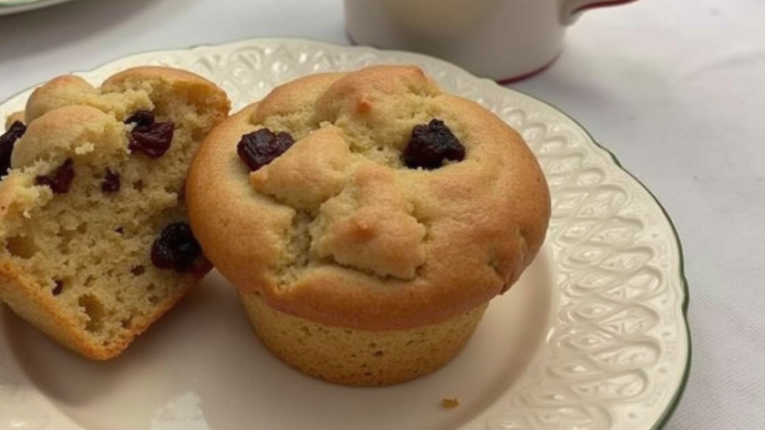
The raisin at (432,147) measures 1.4 cm across.
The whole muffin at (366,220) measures 8.2 cm across.
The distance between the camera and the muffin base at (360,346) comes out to 31.6 cm.
